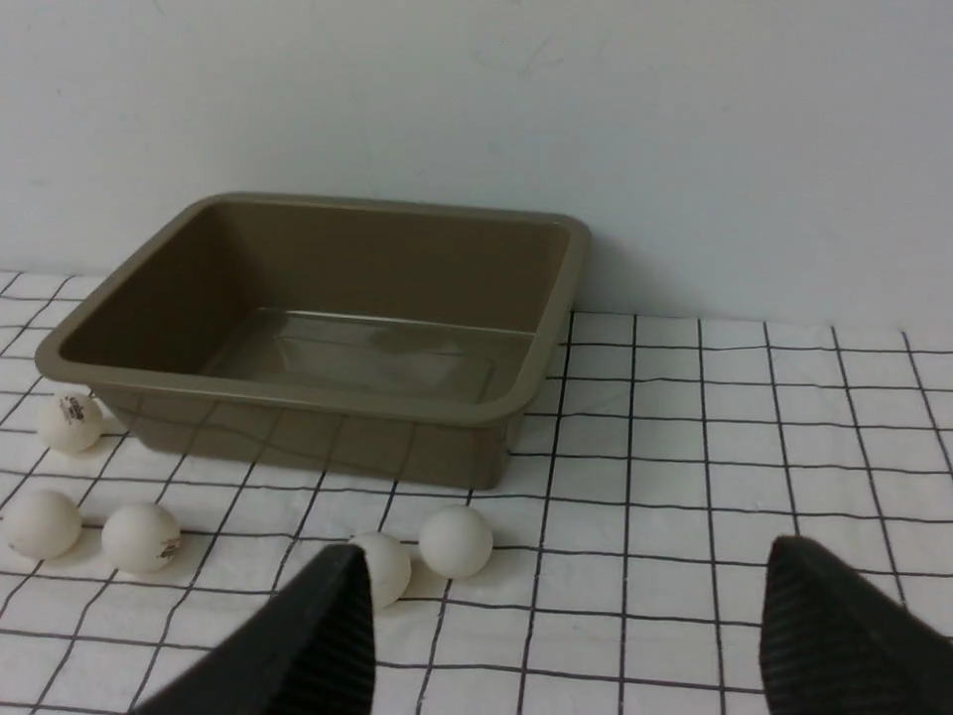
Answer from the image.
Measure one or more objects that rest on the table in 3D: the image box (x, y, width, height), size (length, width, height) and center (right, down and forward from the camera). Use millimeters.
white ball: [419, 505, 74, 74]; [37, 28, 36]; [-11, 107, 491] mm
white ball: [101, 502, 80, 72]; [35, 29, 35]; [-184, 106, 518] mm

